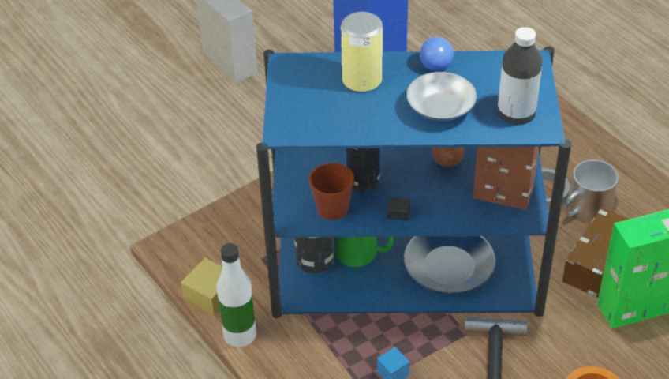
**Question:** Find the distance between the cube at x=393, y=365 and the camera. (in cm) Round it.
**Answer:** 213 centimetres

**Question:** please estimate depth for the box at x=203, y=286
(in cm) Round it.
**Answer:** 225 centimetres

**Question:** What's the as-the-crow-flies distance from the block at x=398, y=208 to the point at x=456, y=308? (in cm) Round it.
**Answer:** 26 centimetres

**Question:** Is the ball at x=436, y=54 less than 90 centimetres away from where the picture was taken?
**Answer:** no

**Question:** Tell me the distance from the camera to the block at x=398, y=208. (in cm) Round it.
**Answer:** 211 centimetres

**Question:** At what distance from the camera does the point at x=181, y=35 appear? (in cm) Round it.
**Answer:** 435 centimetres

